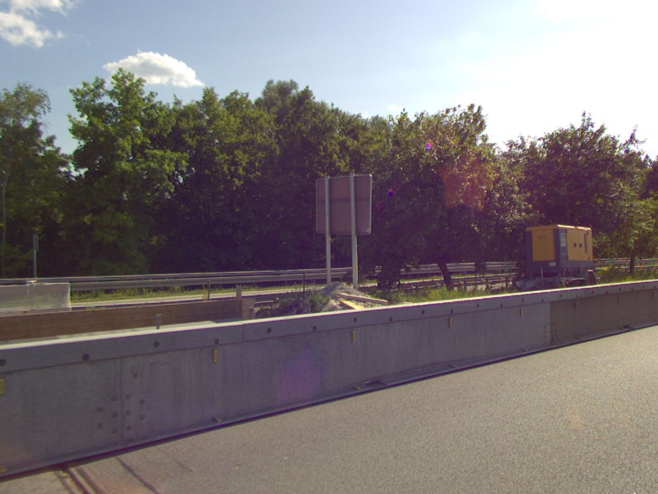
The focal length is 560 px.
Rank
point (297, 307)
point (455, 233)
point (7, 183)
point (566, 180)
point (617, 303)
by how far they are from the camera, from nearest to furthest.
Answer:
point (617, 303) → point (297, 307) → point (455, 233) → point (566, 180) → point (7, 183)

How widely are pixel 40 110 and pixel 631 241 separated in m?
27.9

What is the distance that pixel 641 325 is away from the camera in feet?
31.2

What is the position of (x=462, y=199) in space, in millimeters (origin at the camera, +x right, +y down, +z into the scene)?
(3846, -1310, 16037)

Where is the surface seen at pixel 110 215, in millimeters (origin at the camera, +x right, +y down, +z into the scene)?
(-11074, -1563, 28753)

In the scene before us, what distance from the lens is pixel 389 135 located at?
16930mm

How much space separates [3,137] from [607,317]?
28273 mm

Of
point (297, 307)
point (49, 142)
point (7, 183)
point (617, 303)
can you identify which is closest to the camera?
point (617, 303)

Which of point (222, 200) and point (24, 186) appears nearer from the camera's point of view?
point (24, 186)

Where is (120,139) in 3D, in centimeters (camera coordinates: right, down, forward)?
(-1023, -510, 2778)

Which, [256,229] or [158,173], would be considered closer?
[158,173]

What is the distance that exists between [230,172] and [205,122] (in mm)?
3470

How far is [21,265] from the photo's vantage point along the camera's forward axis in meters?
26.9

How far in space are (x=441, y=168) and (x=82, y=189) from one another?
785 inches

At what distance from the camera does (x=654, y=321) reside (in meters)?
10.0

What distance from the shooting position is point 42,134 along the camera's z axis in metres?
29.7

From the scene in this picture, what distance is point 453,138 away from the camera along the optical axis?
17479 mm

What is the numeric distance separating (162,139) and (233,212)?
7.45 metres

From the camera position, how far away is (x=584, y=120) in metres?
21.2

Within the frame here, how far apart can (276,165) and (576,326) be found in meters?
29.2

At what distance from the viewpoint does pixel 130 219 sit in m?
28.7

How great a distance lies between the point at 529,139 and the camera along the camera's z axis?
22.1 meters

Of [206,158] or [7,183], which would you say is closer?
[7,183]
